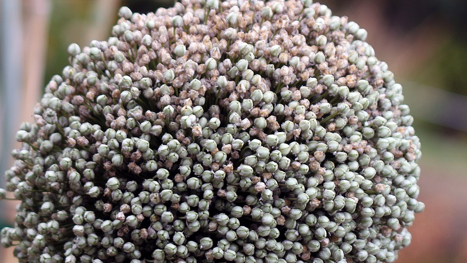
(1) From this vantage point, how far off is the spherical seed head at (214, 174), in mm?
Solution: 252mm
